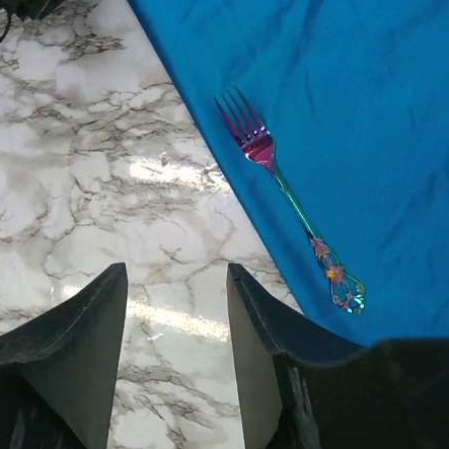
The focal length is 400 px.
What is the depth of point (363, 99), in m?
0.310
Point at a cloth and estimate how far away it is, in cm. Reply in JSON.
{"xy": [377, 79], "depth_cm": 30.7}
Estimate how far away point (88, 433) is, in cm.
9.4
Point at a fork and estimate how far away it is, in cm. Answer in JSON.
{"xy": [246, 127], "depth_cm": 33.6}
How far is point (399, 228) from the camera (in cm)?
30.0
